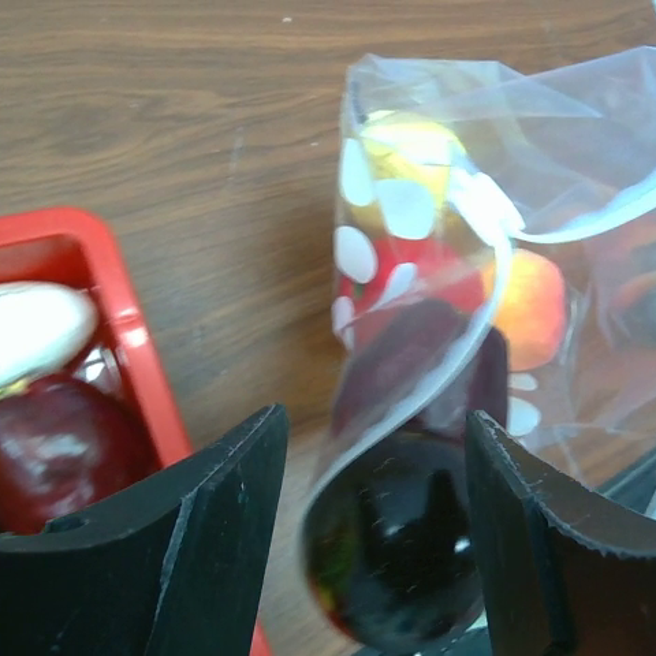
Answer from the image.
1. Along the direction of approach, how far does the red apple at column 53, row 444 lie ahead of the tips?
35 millimetres.
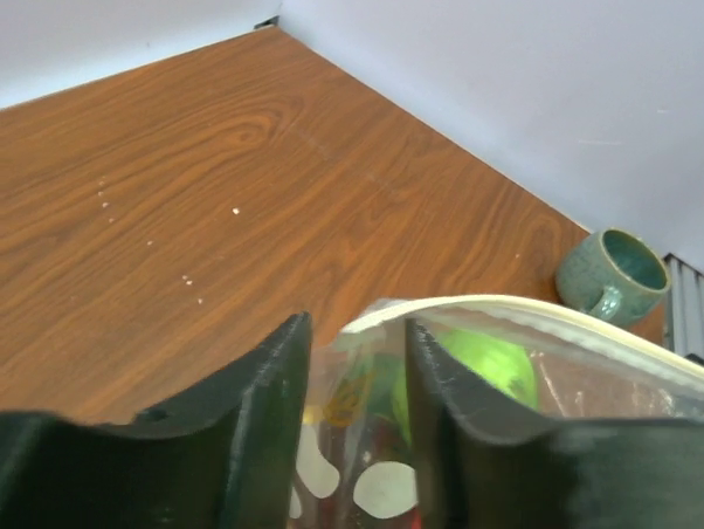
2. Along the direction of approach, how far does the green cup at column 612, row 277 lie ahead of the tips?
209 millimetres.
